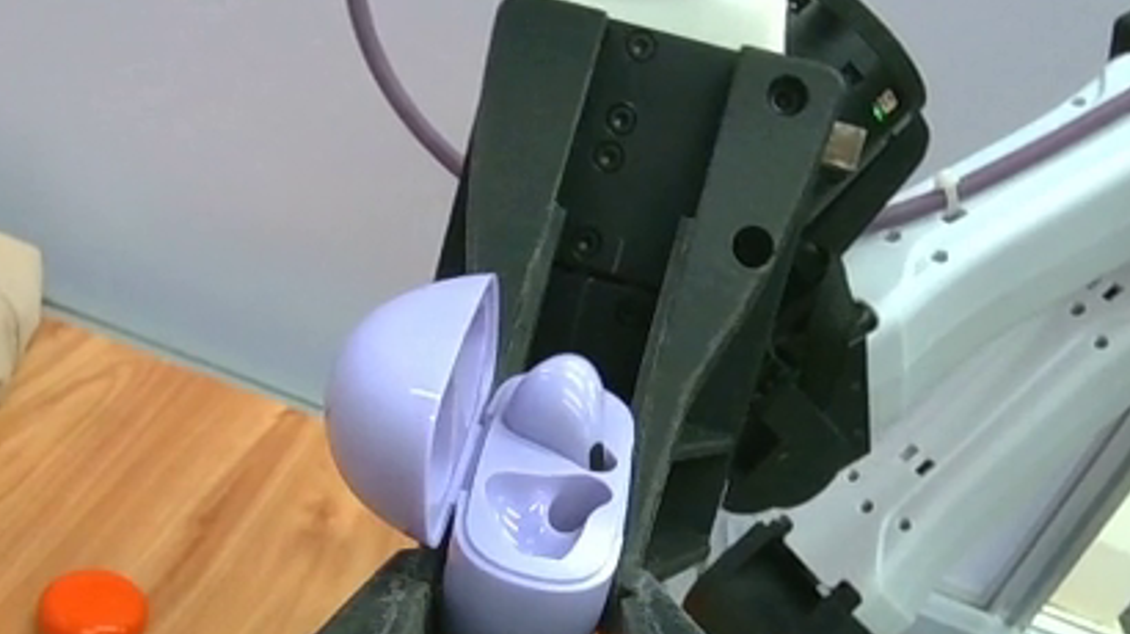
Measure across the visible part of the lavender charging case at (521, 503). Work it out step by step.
Physical span ≈ 4.8 cm
Endpoints: (400, 295), (595, 631)
Span in the image = √((595 − 400)² + (631 − 295)²) = 388 px
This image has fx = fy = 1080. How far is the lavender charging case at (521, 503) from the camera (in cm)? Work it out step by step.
Depth = focal length × physical span ÷ span in the image = 1080 × 4.8 ÷ 388 = 13.4 cm
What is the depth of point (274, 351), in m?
0.83
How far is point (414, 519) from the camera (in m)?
0.12
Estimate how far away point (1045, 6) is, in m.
0.64
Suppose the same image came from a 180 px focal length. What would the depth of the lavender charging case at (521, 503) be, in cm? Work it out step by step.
Depth = focal length × physical span ÷ span in the image = 180 × 4.8 ÷ 388 = 2.2 cm
